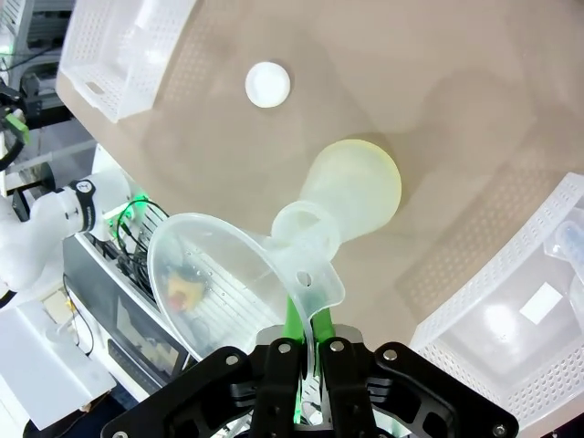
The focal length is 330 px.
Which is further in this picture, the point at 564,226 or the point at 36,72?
the point at 36,72

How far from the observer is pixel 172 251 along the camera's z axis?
0.537ft

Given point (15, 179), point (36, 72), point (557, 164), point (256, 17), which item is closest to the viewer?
point (557, 164)

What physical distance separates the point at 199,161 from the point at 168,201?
0.338 feet

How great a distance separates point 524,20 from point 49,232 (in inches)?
32.72

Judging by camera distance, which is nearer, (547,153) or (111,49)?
(547,153)

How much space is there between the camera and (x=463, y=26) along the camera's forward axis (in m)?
0.26

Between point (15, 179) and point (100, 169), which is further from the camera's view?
point (15, 179)

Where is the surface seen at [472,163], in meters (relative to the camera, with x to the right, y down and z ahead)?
(0.183, -0.061, 0.303)

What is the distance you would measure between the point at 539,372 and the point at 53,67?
2.38 metres

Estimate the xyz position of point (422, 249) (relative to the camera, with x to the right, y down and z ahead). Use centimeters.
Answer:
(14.6, 3.0, 35.8)

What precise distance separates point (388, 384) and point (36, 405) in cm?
114.1

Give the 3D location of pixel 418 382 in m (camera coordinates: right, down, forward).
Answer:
(0.037, 0.047, 0.086)

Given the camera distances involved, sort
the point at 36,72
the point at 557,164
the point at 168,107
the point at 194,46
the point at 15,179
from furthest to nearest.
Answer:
the point at 15,179 > the point at 36,72 > the point at 168,107 > the point at 194,46 > the point at 557,164

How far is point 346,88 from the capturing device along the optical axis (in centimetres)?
33.2

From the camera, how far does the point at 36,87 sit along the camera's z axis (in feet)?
4.50

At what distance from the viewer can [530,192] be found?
283 millimetres

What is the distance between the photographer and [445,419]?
76 mm

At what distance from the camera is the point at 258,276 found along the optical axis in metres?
0.17

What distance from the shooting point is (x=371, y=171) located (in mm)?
321

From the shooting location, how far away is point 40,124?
1652 mm

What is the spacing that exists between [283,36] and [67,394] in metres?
1.15

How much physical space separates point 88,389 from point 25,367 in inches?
10.25
